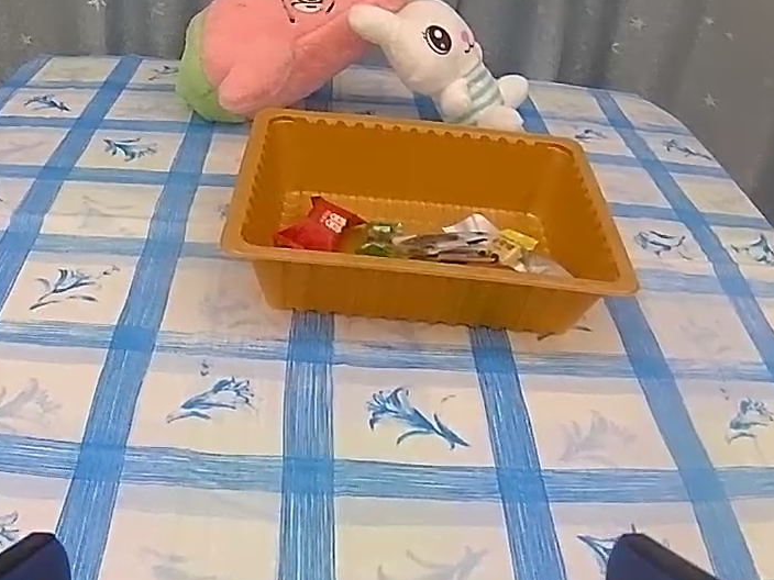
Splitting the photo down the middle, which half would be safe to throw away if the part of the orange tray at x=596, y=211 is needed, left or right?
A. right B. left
B.
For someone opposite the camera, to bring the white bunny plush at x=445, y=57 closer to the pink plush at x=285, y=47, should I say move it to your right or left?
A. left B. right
B.
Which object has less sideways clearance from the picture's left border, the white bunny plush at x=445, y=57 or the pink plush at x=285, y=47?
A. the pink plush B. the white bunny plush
A.
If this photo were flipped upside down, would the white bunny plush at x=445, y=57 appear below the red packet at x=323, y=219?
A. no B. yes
B.
